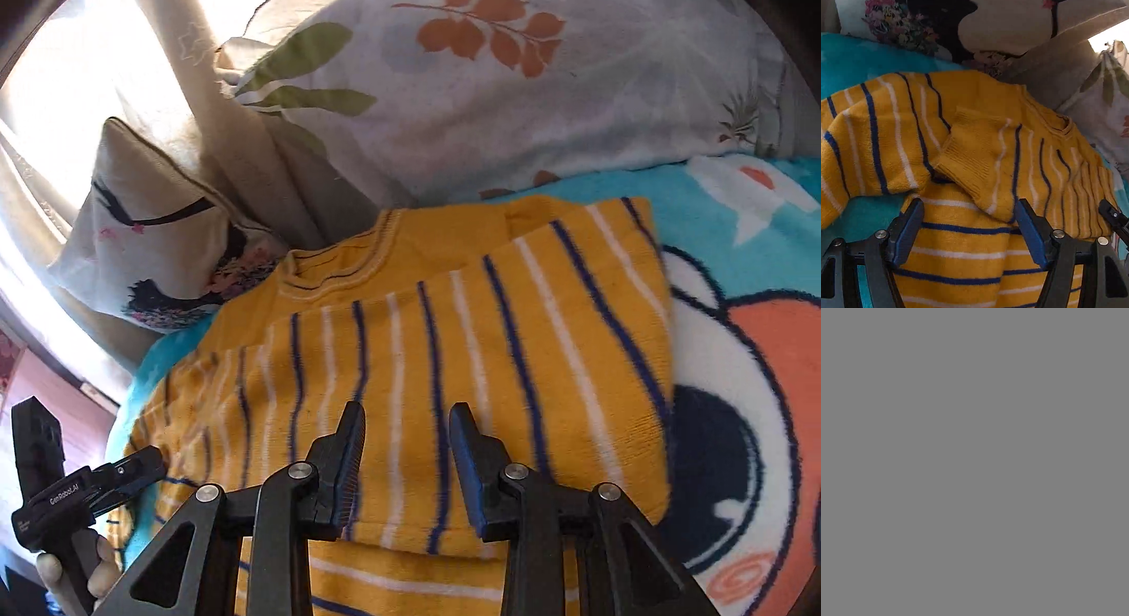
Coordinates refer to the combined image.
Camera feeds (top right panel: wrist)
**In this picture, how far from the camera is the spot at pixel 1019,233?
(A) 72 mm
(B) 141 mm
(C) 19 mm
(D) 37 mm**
(B)

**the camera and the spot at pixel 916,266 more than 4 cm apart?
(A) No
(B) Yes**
(B)

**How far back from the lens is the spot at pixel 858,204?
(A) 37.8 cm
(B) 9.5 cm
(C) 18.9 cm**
(B)

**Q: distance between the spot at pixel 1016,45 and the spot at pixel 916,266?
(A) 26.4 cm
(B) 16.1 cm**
(A)

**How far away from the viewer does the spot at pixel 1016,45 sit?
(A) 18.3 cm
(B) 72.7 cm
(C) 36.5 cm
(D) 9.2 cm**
(A)

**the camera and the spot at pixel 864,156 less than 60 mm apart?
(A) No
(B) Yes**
(A)

